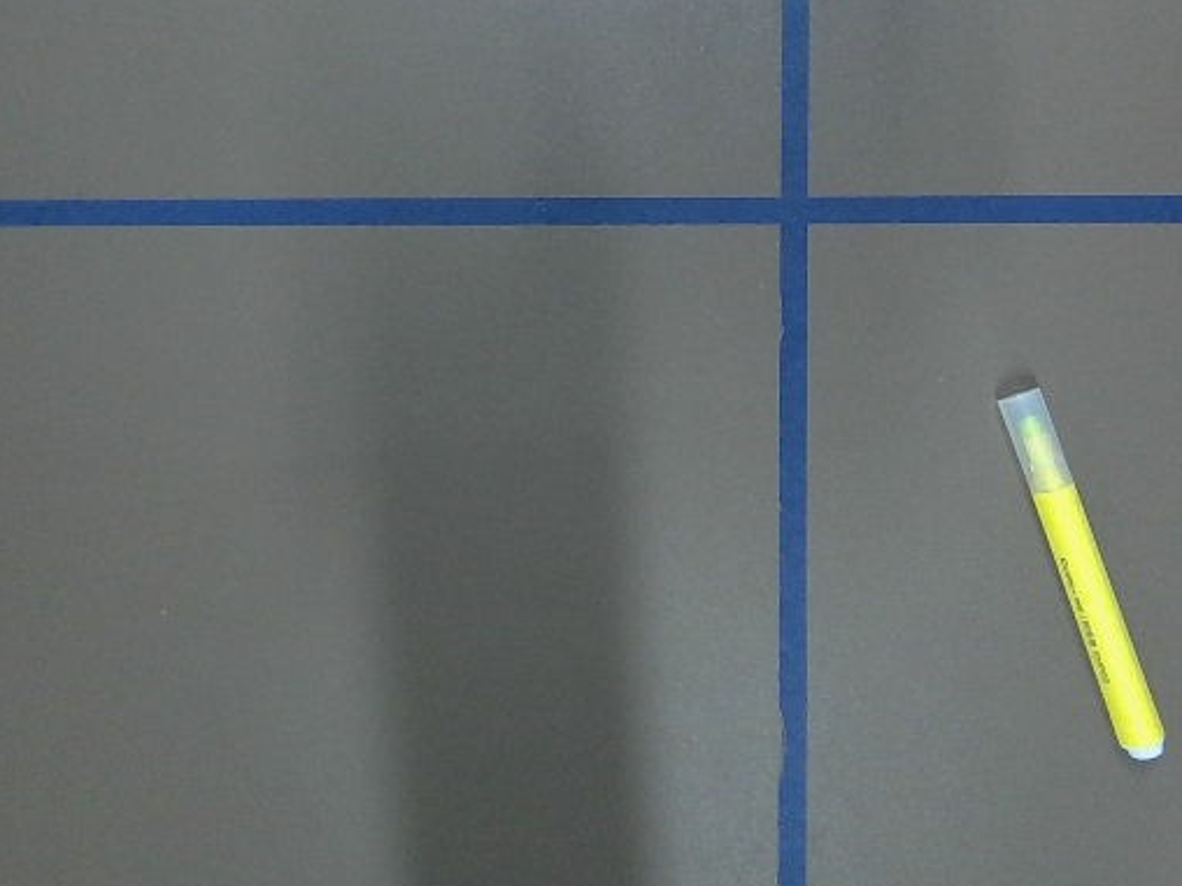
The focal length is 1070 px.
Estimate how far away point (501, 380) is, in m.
0.397
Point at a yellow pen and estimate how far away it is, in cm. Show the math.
Position in the image: (1078, 570)
Endpoints: (1018, 390), (1148, 758)
Span in the image = sqrt((1148 - 1018)^2 + (758 - 390)^2) = 390 px
True span: about 13.5 cm
Distance = focal length * true span / span in the image = 1070 * 13.5 / 390 = 37.0 cm
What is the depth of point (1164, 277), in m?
0.388
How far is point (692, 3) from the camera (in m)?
0.397
